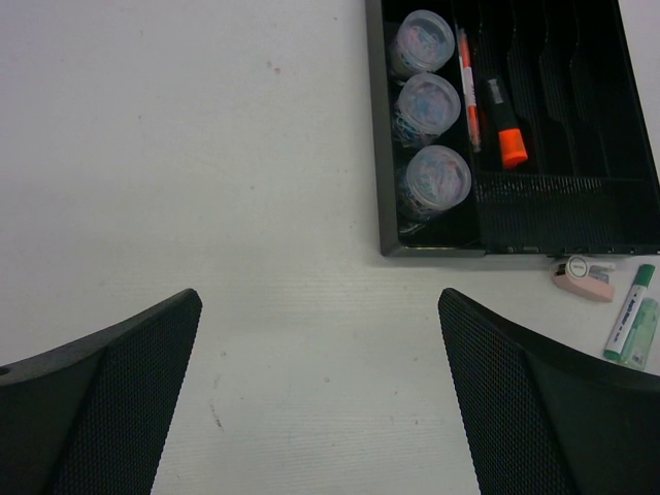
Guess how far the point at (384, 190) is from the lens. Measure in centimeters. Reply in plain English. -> It's about 38.4 cm away.
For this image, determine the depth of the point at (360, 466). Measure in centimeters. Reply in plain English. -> About 34.7 cm from the camera.
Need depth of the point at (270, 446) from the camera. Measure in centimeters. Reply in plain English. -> About 33.7 cm.
